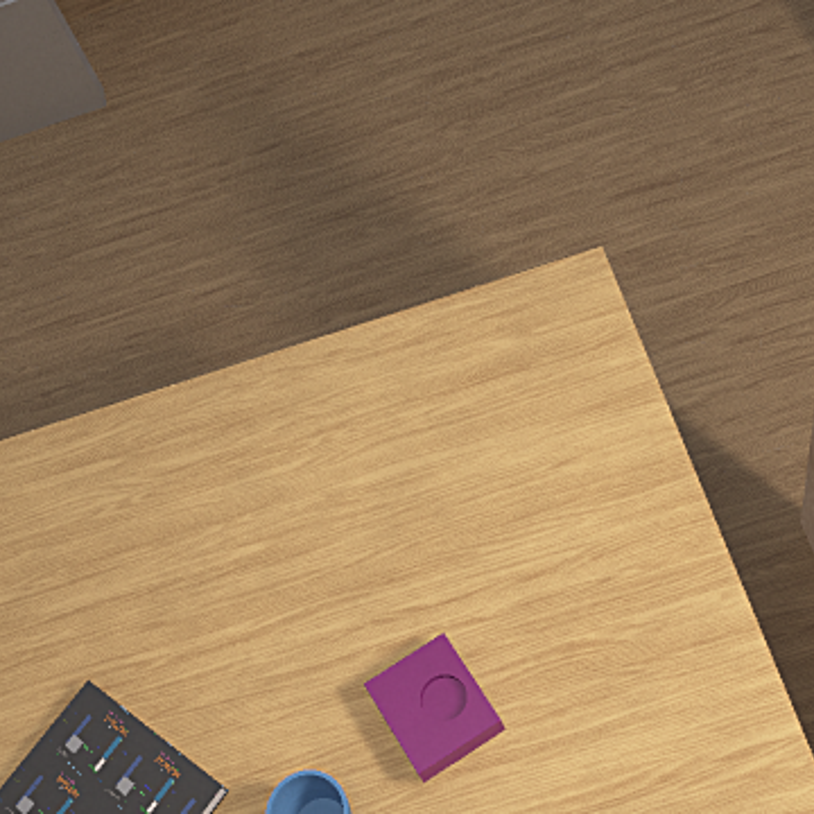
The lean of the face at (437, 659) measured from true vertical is 90 deg.
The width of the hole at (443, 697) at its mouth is 0.04m.
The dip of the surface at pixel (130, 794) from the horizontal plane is 0 deg.
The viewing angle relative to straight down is 32 deg.
